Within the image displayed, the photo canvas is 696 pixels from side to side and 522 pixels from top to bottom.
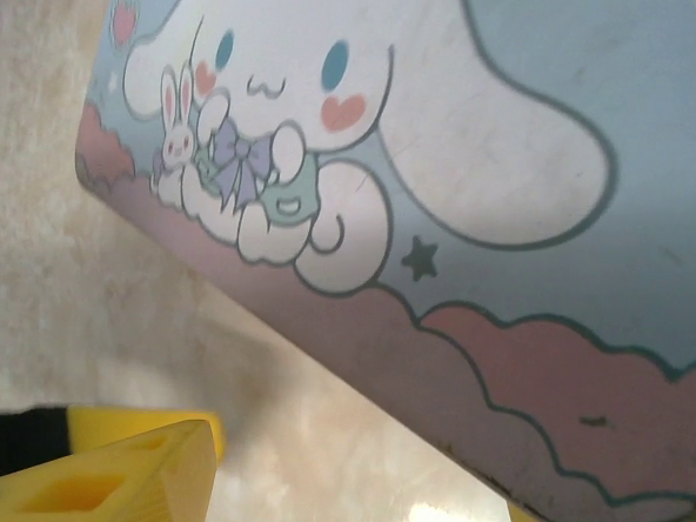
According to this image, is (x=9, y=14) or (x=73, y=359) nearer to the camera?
(x=73, y=359)

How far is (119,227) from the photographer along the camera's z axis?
0.963ft

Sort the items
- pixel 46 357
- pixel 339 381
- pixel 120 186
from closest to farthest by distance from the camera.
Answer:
pixel 120 186, pixel 339 381, pixel 46 357

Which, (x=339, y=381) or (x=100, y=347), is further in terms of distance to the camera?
(x=100, y=347)

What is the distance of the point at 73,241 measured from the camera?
34.2 cm

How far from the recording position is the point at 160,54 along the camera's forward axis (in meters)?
0.117

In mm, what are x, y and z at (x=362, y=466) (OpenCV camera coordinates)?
(5, 70, 156)

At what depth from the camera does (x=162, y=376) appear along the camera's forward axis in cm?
24.5

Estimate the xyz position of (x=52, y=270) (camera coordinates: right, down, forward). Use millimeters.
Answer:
(-233, 8, 365)

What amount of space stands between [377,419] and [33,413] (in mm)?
130

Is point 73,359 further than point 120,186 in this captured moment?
Yes

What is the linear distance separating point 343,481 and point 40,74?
1.508 ft

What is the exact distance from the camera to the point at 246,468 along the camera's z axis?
0.195 metres

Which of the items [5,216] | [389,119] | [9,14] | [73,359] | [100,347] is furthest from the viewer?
[9,14]

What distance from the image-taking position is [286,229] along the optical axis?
0.084 m

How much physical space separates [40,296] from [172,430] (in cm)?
36.6

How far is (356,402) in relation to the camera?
161mm

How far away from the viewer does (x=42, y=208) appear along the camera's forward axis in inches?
15.43

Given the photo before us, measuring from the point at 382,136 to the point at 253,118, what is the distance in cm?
3.2

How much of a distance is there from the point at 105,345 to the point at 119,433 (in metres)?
0.148

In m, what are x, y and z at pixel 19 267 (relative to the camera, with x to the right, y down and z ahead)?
(-0.299, 0.006, 0.421)

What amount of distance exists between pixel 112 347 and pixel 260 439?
0.146 meters

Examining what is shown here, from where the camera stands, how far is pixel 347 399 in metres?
0.164
